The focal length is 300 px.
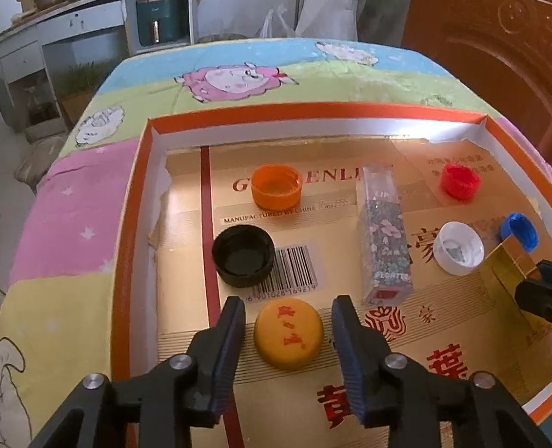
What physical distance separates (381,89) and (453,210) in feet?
0.640

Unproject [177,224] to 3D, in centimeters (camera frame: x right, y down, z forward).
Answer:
(-5.7, 0.1, 16.6)

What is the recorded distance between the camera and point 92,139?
0.228 m

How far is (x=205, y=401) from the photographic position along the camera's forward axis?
66 mm

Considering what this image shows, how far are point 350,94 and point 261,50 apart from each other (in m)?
0.172

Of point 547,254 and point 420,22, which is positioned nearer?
point 547,254

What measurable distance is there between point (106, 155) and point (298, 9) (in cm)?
179.7

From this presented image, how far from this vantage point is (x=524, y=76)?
419mm

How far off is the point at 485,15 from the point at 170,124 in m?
0.774

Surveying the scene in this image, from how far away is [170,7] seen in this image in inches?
44.87

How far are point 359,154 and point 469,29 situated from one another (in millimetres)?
699

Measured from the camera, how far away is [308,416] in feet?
0.343

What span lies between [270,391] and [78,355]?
3.73 inches

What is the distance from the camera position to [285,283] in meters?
0.144

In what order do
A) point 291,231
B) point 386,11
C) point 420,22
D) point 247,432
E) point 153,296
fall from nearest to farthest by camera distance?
1. point 247,432
2. point 153,296
3. point 291,231
4. point 420,22
5. point 386,11

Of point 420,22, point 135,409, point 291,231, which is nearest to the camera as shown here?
point 135,409

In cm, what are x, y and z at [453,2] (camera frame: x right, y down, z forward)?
(47.4, -61.2, 54.0)

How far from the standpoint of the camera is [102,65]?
1.377 meters

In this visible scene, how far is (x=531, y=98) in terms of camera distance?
1.378 feet

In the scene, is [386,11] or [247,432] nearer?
[247,432]

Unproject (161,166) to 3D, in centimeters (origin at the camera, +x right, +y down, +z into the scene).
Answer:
(-8.0, -4.0, 19.5)

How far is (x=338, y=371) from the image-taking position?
0.117 m

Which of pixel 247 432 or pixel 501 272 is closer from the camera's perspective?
pixel 247 432
